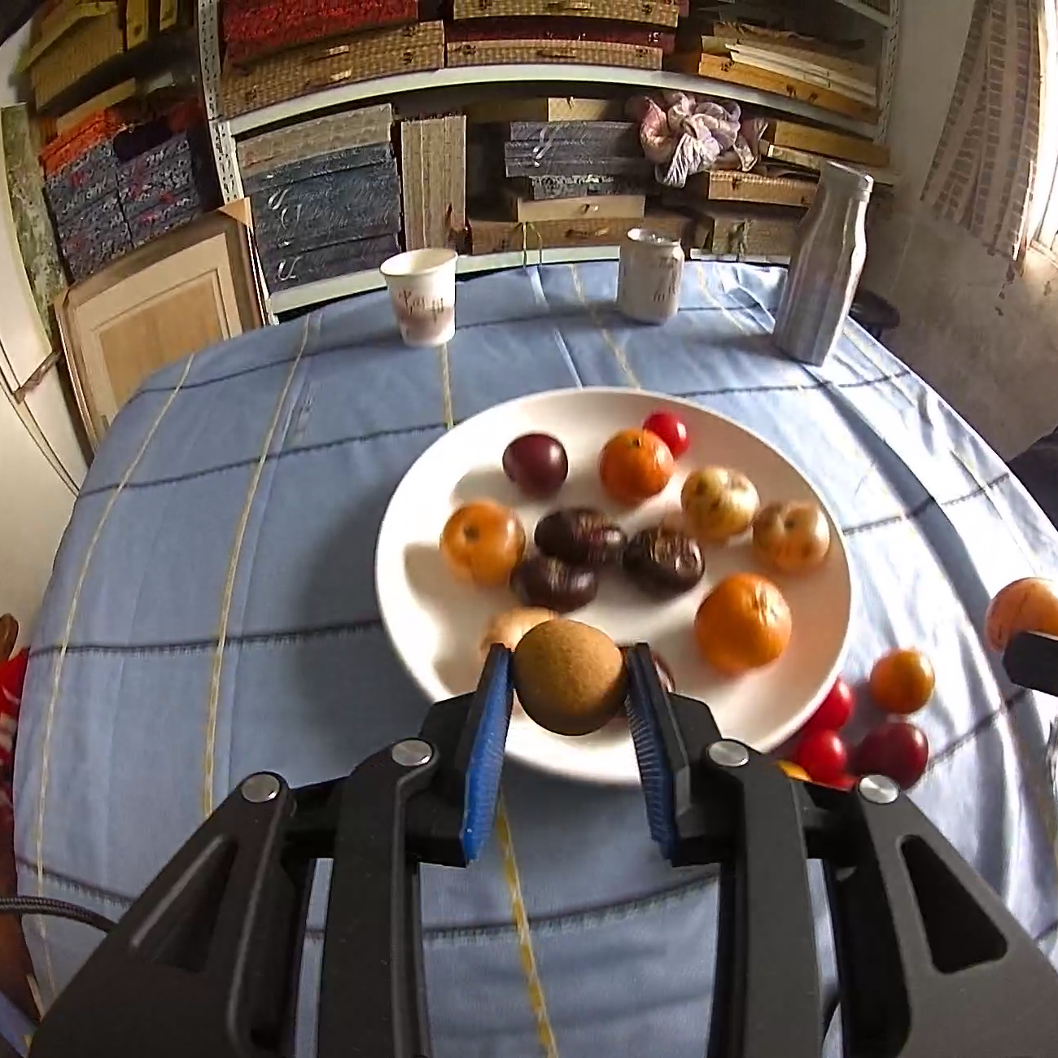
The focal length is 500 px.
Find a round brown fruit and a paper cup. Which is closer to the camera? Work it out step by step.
Round brown fruit: at (571, 676), depth ≈ 10.7 cm
Paper cup: at (421, 298), depth ≈ 40.0 cm
Depths: 10.7 < 40.0
Closer to the camera: round brown fruit
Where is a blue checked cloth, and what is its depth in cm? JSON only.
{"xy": [250, 530], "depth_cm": 29.3}
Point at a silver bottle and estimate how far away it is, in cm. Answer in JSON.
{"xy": [824, 261], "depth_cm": 37.2}
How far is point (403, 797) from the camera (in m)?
0.067
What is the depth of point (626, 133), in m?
0.970
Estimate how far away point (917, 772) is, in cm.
17.6
